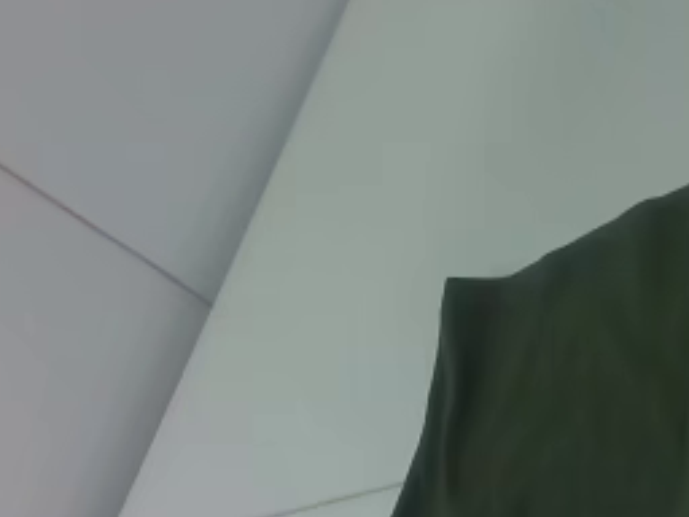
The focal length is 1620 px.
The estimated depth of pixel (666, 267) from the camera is 649 mm.
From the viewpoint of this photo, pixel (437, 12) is 1037 mm away.
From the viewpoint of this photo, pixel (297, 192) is 1067 mm away.
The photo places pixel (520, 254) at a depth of 762 mm.
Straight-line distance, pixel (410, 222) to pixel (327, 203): 131 mm.
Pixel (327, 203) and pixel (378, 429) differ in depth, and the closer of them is pixel (378, 429).
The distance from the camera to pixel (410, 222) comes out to 889 mm.
